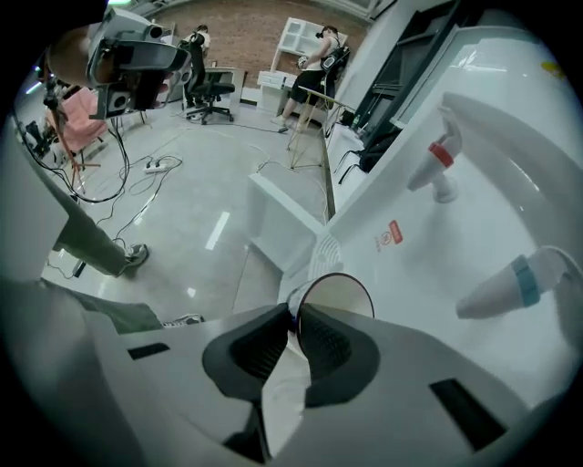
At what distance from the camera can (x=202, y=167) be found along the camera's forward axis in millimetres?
915

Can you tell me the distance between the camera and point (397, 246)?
0.521 ft

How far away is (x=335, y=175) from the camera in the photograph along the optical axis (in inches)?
47.96

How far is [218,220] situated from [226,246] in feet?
0.588

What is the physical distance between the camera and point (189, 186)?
782 millimetres

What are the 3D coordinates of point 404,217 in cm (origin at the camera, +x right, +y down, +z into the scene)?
(14.7, -2.2, 15.7)

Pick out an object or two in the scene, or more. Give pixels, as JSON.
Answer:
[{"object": "red tap", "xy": [436, 169]}, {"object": "white paper cup", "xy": [336, 296]}, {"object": "drip grille", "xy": [325, 258]}, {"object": "blue tap", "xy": [506, 284]}]

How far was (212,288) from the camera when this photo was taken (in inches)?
21.64

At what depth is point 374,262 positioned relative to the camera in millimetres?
190

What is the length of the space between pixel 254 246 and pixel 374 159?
98.2 centimetres

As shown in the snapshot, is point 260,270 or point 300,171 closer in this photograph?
point 260,270

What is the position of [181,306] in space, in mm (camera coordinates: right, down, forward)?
(-486, 313, 458)

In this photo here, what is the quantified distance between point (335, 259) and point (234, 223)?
659 millimetres

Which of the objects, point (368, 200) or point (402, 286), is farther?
point (368, 200)

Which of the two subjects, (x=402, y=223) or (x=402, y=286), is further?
(x=402, y=223)

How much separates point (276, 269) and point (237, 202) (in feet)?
1.631

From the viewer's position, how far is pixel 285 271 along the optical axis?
25.23 inches

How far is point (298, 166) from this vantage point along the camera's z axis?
1381 millimetres
